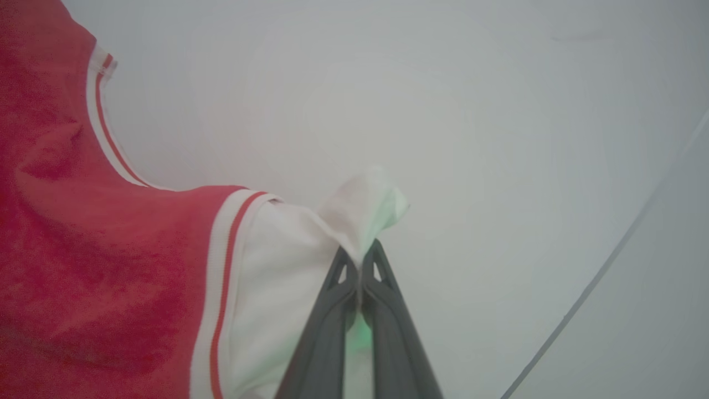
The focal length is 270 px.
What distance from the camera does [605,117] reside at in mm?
346

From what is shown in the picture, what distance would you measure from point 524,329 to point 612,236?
0.566 ft

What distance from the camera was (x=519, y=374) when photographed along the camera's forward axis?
34.0 centimetres

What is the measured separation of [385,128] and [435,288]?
0.655 ft

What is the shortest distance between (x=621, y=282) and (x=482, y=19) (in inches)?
15.47

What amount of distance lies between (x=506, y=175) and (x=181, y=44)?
414 millimetres

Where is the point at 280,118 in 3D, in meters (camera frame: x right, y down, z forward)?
(-0.082, -0.088, 0.306)

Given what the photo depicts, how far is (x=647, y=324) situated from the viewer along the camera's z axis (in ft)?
1.177

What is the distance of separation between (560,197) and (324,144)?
303 mm

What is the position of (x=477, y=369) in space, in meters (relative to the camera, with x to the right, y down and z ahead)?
(0.156, 0.216, 0.336)

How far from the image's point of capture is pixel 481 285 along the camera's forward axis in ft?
1.078

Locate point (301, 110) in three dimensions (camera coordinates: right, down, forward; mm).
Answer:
(-58, -98, 306)

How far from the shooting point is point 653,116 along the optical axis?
0.352 m

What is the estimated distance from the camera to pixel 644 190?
353mm

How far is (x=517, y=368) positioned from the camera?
1.111 feet

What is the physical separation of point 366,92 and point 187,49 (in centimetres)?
21.2

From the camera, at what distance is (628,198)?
1.150 feet

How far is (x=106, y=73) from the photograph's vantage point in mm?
253
